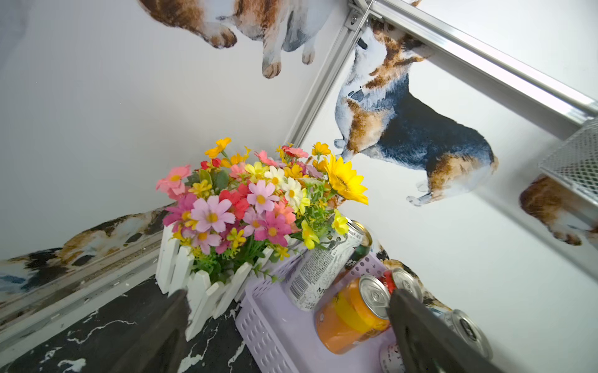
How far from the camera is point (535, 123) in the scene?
34.5cm

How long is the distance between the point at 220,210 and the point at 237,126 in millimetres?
218

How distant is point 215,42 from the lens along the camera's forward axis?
0.749 feet

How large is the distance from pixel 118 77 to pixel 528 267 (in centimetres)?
68.3

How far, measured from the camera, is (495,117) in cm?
36.8

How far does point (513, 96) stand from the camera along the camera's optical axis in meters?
0.350

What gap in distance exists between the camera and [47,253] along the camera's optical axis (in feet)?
0.758

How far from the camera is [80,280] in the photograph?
26.7cm

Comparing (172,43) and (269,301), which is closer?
(172,43)

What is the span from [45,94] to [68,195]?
0.103 meters

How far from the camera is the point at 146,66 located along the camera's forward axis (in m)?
0.194

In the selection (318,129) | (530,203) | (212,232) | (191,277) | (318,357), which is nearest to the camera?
(212,232)

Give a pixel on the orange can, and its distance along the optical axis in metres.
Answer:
[349,319], 0.280 metres

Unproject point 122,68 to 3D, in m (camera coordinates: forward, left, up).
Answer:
(0.180, 0.147, 0.092)

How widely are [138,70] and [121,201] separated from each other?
16.1 centimetres

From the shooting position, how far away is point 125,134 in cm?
21.6

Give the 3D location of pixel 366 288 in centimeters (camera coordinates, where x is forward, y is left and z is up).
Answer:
(28.7, -10.2, -13.7)

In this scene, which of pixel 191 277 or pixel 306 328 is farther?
pixel 306 328
